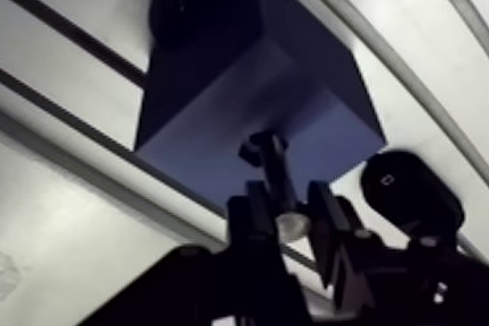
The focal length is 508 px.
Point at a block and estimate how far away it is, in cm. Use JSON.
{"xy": [248, 70], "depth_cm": 17.5}
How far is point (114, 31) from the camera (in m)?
0.244
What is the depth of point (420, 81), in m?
0.266
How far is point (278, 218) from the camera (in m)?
0.165
